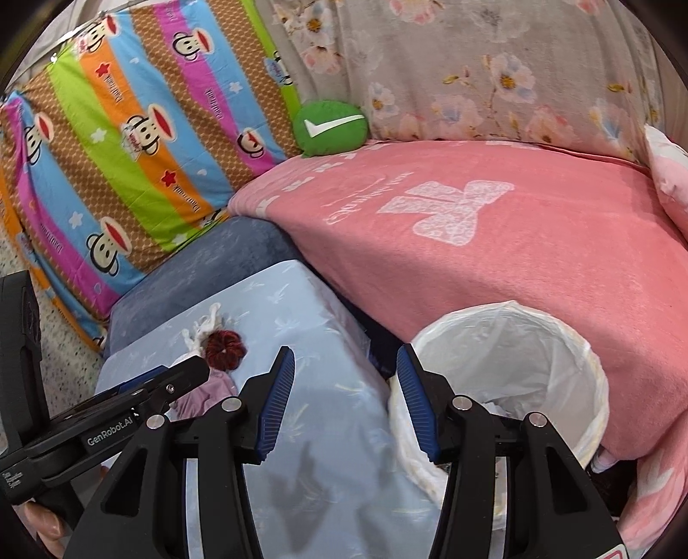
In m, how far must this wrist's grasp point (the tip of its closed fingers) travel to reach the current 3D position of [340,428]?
0.173

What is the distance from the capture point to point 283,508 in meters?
0.199

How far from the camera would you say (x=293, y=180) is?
90.7 cm

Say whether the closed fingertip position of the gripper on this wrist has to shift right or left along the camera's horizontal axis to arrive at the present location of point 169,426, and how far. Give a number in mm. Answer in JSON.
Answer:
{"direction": "left", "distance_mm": 58}

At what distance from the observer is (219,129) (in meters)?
0.847

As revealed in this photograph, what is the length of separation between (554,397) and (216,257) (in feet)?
2.904

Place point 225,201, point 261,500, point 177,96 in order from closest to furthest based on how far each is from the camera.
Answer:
1. point 261,500
2. point 177,96
3. point 225,201

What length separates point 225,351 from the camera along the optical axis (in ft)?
1.290

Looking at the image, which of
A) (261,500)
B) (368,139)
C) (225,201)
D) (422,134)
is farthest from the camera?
(368,139)

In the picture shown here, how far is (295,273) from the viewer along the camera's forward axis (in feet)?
1.727

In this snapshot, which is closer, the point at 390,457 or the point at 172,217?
the point at 390,457

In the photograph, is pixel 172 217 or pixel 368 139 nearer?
pixel 172 217

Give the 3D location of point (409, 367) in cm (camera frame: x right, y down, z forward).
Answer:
(2.6, 3.2, 10.4)

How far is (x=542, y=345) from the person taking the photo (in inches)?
10.68

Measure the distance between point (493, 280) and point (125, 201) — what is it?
1.113 m

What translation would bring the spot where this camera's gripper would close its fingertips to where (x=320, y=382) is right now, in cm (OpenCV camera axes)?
(-3.1, 7.8, 18.5)

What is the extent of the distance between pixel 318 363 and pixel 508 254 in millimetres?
305

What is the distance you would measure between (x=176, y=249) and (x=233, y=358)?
0.814m

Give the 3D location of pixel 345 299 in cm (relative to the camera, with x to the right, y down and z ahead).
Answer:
(-0.1, 2.6, 68.8)

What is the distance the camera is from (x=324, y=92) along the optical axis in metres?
1.033

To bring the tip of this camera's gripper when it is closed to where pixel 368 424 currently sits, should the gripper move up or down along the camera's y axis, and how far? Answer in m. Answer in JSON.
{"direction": "down", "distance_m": 0.105}

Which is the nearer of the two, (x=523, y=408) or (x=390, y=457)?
(x=390, y=457)

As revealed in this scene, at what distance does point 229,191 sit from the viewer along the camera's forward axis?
3.353 feet

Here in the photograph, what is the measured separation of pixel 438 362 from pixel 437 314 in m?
0.107

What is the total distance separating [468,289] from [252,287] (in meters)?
0.412

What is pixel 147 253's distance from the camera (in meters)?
0.834

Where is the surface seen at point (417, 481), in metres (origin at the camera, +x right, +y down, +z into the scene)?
(0.063, 0.166, 0.181)
